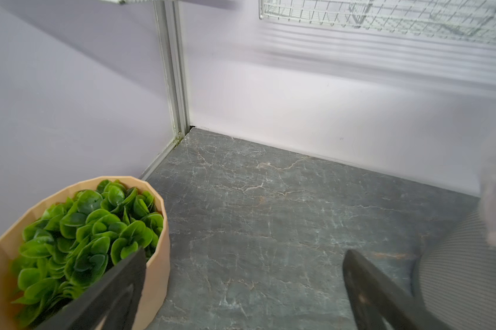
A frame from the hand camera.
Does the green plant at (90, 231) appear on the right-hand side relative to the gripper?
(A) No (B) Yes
(A) No
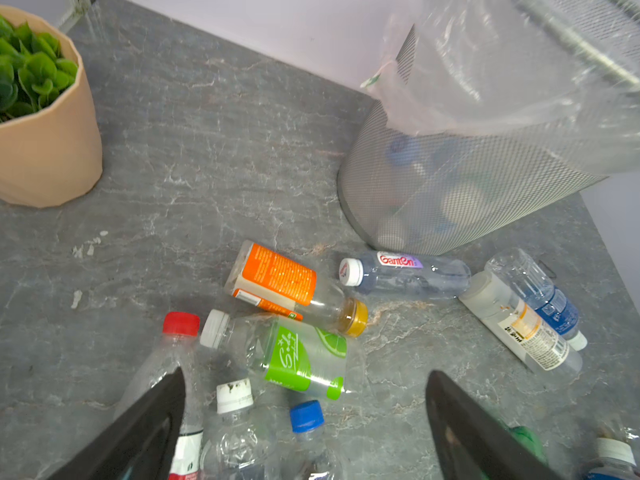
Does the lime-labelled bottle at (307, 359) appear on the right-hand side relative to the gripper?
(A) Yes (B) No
(A) Yes
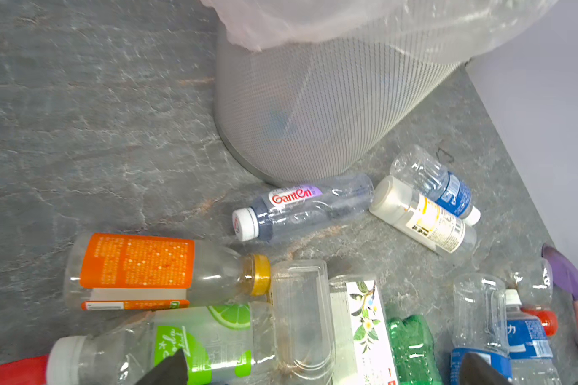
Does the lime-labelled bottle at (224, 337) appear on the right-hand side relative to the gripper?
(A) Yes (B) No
(B) No
